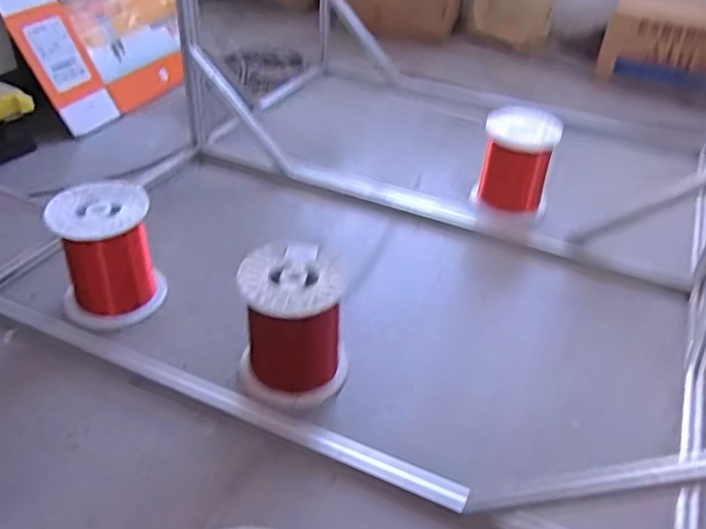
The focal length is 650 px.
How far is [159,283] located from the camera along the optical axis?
145.1 centimetres

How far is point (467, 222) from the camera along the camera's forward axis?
175.2 centimetres

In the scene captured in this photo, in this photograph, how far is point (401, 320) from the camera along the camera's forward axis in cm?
148.2

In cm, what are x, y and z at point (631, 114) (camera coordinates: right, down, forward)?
(112.2, -60.4, 260.2)

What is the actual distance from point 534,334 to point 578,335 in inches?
4.07

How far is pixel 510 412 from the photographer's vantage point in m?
1.305

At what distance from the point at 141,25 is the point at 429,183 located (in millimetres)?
1189

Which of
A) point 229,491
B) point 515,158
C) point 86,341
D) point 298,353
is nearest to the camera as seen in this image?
point 229,491

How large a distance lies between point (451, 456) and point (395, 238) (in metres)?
0.639

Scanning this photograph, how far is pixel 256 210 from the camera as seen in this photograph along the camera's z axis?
1.832 meters

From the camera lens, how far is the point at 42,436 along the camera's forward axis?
43.90 inches

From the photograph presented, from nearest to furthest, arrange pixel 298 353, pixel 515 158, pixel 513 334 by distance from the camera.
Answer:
pixel 298 353
pixel 513 334
pixel 515 158

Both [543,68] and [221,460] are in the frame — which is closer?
[221,460]

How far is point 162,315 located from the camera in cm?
137.2

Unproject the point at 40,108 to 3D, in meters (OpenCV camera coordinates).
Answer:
(-0.918, -0.458, 1.900)

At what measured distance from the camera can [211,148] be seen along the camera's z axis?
195.7 centimetres

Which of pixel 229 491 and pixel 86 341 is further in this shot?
pixel 86 341

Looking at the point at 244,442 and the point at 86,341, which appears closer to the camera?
the point at 244,442

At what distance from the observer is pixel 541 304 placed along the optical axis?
160.7cm

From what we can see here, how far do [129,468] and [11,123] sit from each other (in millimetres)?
1202

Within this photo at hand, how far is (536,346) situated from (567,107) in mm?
1561

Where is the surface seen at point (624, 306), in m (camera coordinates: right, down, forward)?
(0.662, 0.103, 1.573)

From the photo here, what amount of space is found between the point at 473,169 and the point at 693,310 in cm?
72.3
